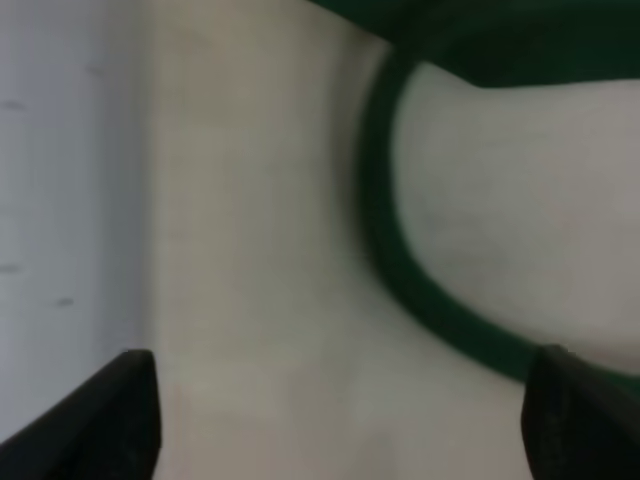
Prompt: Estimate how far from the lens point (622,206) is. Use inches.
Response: Roughly 9.8 in

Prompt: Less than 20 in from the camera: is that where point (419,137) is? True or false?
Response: True

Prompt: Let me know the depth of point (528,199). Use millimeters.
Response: Roughly 248 mm

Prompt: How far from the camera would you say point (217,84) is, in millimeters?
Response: Roughly 234 mm

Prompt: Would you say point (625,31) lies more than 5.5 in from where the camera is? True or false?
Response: True

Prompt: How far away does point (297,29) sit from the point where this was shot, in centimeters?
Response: Roughly 23.2 cm

